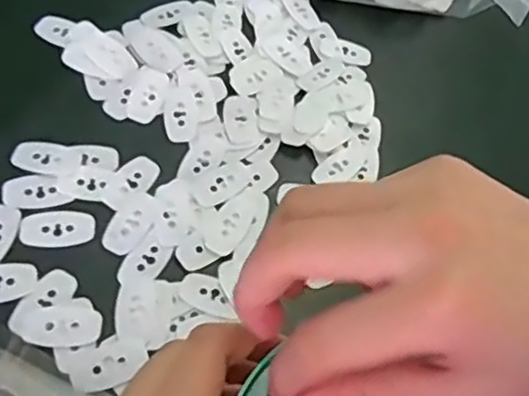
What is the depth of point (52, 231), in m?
0.30
